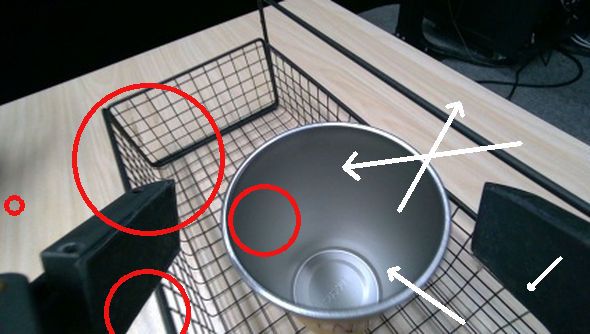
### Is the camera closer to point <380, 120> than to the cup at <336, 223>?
No.

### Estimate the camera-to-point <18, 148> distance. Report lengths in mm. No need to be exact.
339

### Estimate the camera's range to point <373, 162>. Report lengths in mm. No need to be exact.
146

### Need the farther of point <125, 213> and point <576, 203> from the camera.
point <576, 203>

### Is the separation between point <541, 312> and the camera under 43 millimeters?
No.

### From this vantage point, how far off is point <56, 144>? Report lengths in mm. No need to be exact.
336

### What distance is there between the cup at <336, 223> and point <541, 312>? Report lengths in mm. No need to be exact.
125

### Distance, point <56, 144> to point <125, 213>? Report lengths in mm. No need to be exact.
355

